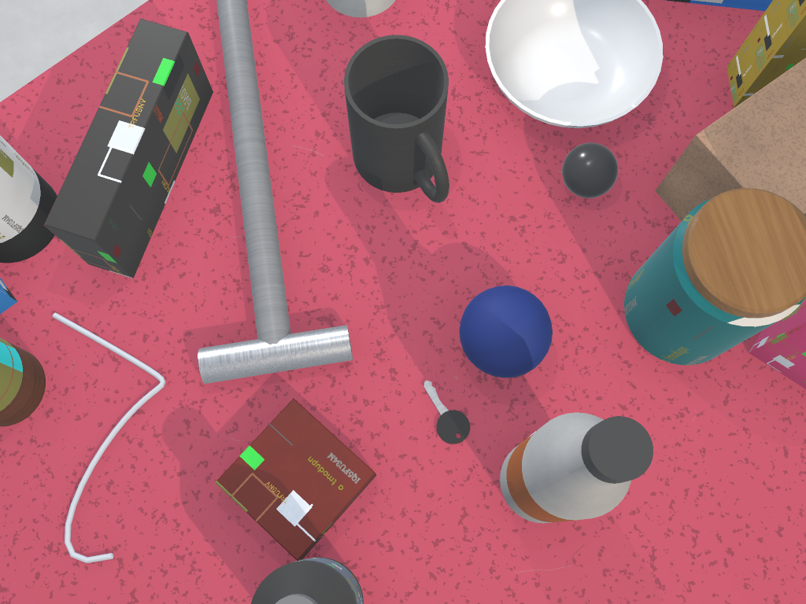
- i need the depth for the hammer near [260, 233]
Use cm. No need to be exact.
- The z-distance from the camera to the hammer near [260, 233] is 64 centimetres.
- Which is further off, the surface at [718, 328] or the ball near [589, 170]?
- From the camera's viewpoint, the farther of the surface at [718, 328] and the ball near [589, 170] is the ball near [589, 170].
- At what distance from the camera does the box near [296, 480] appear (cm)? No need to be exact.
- In this image, the depth of the box near [296, 480] is roughly 59 centimetres.
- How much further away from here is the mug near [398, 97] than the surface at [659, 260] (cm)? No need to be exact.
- Relative to the camera, the mug near [398, 97] is deeper than the surface at [659, 260] by 11 centimetres.
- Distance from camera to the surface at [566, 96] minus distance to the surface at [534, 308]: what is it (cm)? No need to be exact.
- The additional distance from the camera to the surface at [566, 96], beyond the surface at [534, 308], is 11 centimetres.
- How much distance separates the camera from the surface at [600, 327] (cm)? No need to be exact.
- The scene depth at the surface at [600, 327] is 64 centimetres.
